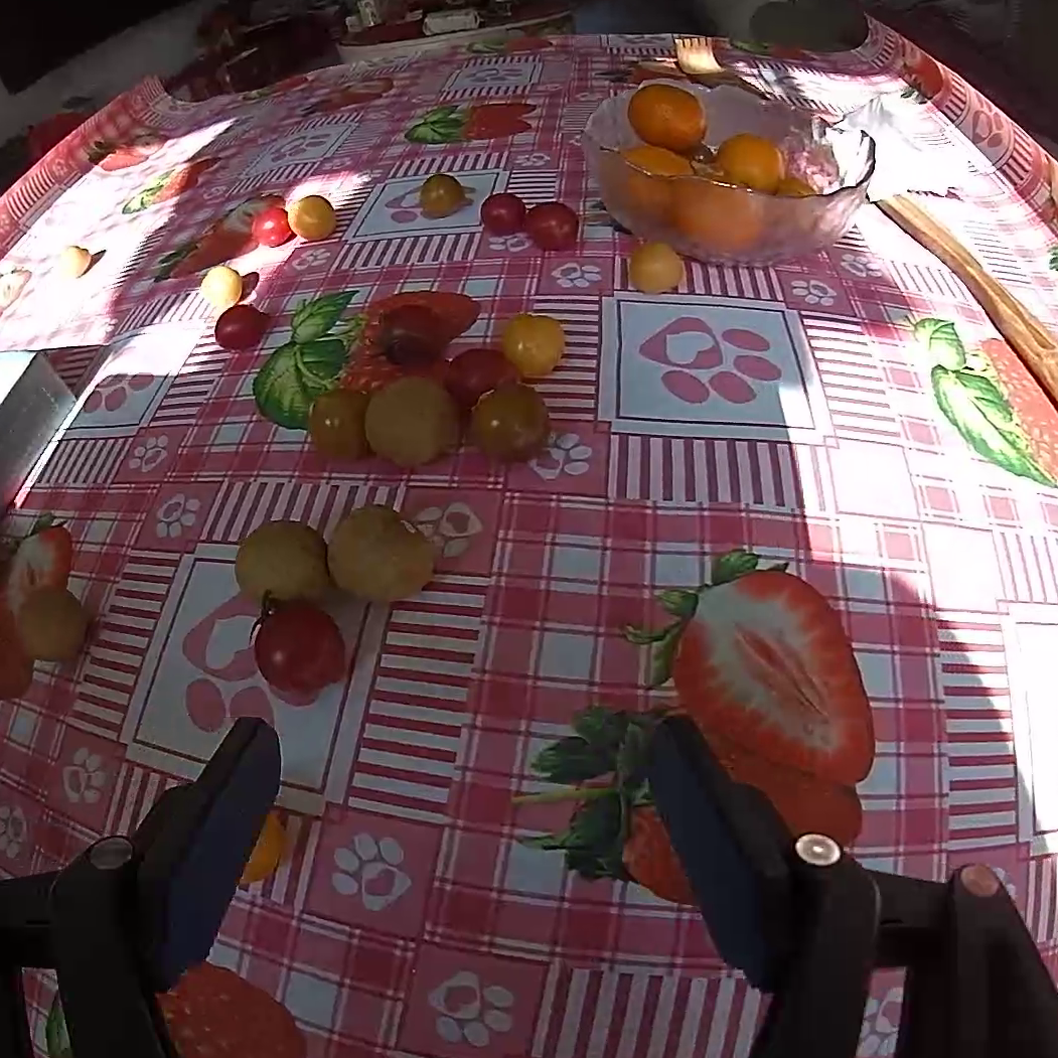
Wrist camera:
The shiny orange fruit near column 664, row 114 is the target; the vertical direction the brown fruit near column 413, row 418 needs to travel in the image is up.
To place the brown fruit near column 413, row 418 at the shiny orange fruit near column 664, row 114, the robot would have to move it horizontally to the right in the image.
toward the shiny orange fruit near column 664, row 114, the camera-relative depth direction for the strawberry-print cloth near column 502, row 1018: farther
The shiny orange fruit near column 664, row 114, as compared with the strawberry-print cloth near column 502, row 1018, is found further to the right in the image.
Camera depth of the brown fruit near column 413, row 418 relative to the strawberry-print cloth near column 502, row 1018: farther.
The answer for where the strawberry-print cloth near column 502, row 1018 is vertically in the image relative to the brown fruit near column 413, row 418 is down.
